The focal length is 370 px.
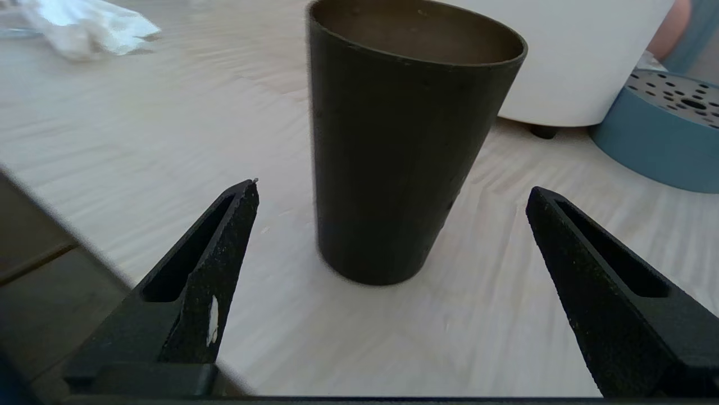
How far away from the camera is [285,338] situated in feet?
0.570

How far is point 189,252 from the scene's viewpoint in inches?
3.61

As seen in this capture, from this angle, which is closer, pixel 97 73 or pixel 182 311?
pixel 182 311

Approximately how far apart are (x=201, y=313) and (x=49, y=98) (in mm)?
330

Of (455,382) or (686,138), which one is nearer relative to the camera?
(455,382)

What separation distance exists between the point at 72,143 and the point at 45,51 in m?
0.180

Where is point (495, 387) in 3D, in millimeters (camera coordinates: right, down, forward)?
(62, 82, 166)

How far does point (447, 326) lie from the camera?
187 mm

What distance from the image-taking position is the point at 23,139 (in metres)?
0.253

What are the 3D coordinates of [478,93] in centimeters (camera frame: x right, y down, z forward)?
(3.9, -3.7, 11.8)

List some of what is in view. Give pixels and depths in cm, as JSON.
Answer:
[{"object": "cup", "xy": [402, 152], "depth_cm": 13.2}]

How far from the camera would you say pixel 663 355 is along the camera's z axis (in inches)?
2.62

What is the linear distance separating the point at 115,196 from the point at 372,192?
0.170m

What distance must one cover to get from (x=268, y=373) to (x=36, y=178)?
197mm

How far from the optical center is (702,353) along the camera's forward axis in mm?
65

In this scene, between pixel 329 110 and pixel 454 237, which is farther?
pixel 454 237

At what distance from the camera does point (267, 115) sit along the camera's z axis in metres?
0.321

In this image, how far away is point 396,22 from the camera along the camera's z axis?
16.3cm
